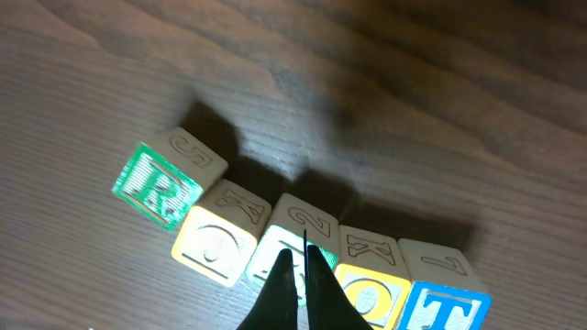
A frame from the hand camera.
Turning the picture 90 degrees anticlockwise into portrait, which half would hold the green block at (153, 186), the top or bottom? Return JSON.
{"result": "bottom"}

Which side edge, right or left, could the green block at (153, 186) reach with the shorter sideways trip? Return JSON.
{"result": "left"}

